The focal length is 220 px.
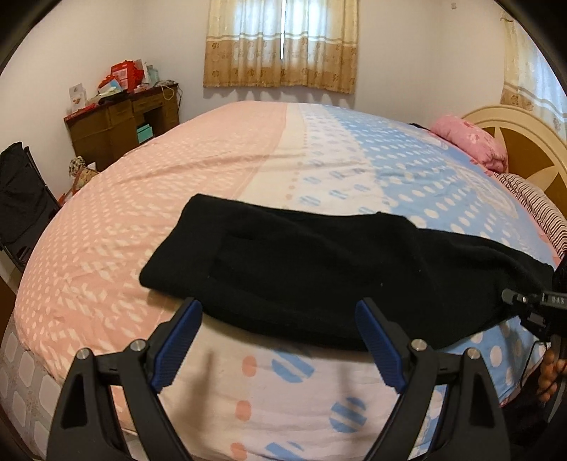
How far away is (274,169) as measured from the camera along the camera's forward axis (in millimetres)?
376

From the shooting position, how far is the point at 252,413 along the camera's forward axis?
0.11 m

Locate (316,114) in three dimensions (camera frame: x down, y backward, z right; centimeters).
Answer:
(-62.7, -93.0, 19.5)

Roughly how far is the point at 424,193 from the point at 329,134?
374 mm

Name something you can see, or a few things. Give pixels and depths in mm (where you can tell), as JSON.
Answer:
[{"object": "headboard", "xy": [525, 142]}, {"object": "pink pillow", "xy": [471, 142]}, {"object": "black folding chair", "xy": [21, 199]}, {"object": "cluttered wooden desk", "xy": [120, 120], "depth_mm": 1172}, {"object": "bed", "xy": [247, 159], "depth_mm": 403}]

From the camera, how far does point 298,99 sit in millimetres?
1924

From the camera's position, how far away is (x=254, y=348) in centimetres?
14.4

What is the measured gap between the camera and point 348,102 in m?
1.86

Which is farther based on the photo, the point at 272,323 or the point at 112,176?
the point at 112,176

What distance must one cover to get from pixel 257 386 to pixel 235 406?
21mm

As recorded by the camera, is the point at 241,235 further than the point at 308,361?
Yes

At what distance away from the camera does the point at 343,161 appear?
43.6cm

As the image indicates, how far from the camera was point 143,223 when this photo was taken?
230 millimetres

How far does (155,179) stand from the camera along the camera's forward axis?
1.046 ft

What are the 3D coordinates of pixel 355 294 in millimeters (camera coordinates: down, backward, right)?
(46, -173, 67)

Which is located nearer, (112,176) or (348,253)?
(348,253)

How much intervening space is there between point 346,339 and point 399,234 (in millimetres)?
139

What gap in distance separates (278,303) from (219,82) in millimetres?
2416
